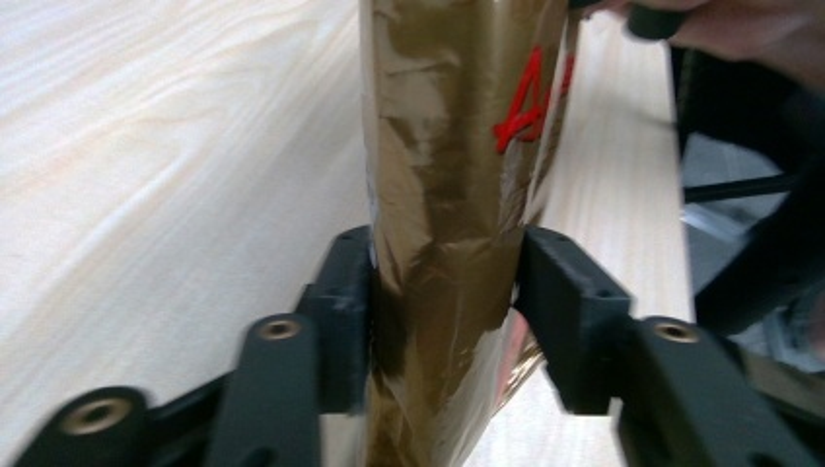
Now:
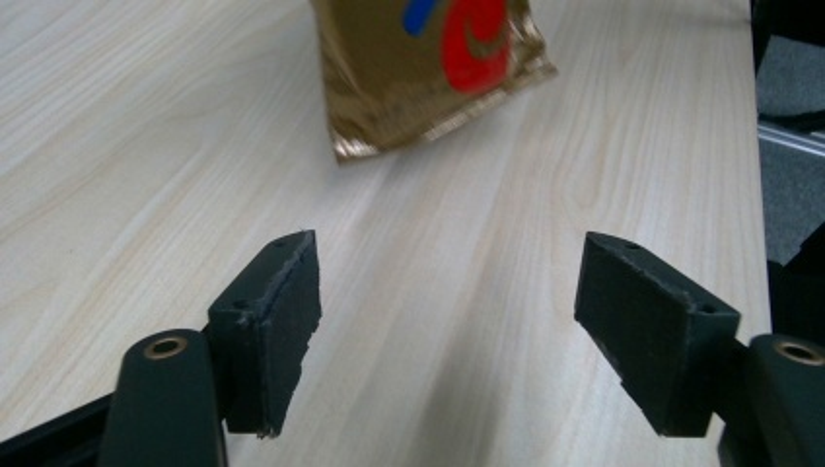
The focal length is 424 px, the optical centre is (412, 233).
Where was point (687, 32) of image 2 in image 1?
[627, 113]
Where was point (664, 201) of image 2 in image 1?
[615, 259]
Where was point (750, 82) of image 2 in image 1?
[674, 164]
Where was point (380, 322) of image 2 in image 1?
hidden
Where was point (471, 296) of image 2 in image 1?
hidden
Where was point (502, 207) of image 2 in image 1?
hidden
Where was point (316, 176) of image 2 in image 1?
[304, 201]
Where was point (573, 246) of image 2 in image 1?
hidden
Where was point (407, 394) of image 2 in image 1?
hidden
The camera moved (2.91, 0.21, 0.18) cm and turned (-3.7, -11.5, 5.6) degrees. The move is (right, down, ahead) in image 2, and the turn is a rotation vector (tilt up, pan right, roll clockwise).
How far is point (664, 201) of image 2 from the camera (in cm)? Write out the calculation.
Match in image 1: (615, 259)
Lens distortion: small
With the camera's turn undone = (615, 259) rotated by (3.7, 11.5, -5.6) degrees = (733, 206)
Shift in x = 733 - 664 = 69 px
Pixels from centre = 733 - 412 = 321 px
Depth = (focal length * move right - pixels from centre * move ahead) / shift = (424 * 2.91 - 321 * 0.18) / 69 = (1233.84 - 57.78) / 69 = 1176.06 / 69 = 17.0 cm
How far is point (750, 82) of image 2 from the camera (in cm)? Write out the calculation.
Match in image 1: (674, 164)
Lens distortion: small
With the camera's turn undone = (674, 164) rotated by (3.7, 11.5, -5.6) degrees = (805, 87)
Shift in x = 805 - 750 = 55 px
Pixels from centre = 805 - 412 = 393 px
Depth = (focal length * move right - pixels from centre * move ahead) / shift = (424 * 2.91 - 393 * 0.18) / 55 = (1233.84 - 70.74) / 55 = 1163.1 / 55 = 21.1 cm
